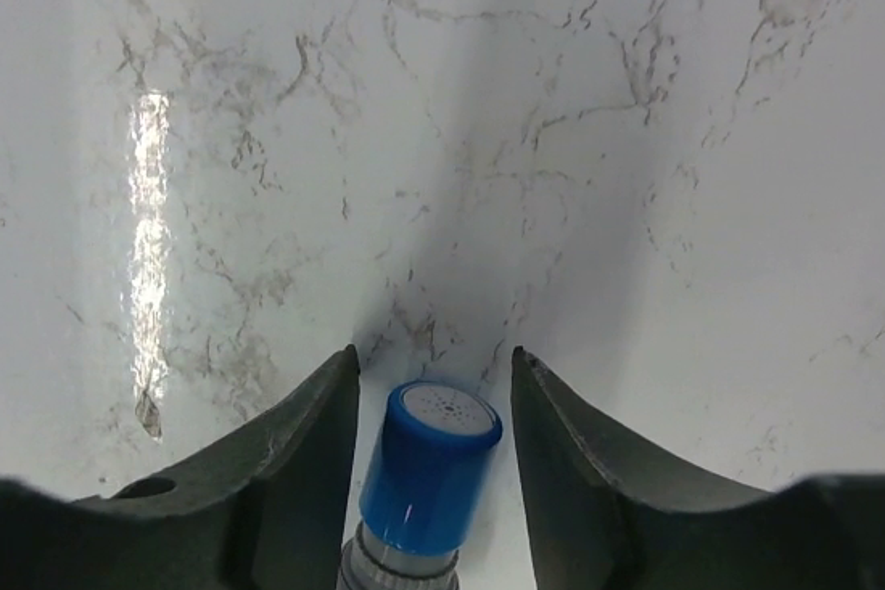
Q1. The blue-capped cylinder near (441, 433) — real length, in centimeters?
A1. 3.7cm

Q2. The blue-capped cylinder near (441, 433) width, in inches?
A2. 0.9in

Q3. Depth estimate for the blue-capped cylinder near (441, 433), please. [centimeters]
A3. 12.8cm

